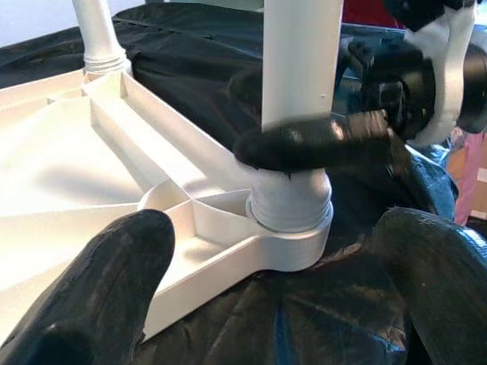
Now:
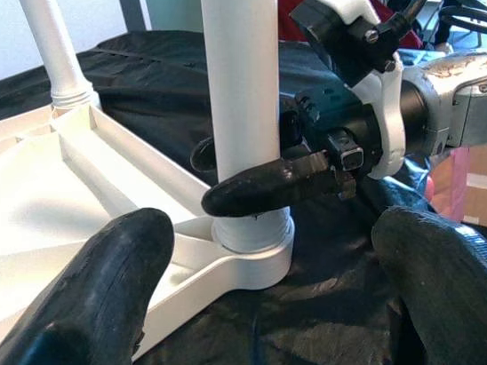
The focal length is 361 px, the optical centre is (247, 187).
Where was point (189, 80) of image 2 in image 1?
[208, 51]
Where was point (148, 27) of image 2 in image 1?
out of view
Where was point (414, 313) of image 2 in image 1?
on the gripper
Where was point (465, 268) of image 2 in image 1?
on the gripper
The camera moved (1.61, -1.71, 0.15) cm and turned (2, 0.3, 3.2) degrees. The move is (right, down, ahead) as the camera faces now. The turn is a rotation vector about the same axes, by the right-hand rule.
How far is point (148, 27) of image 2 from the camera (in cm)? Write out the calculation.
Same point in image 1: out of view, so can't triangulate
Estimated depth: about 83.9 cm
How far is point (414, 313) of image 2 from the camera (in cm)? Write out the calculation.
Same point in image 1: it moves with the camera, so can't triangulate
Estimated depth: about 8.4 cm
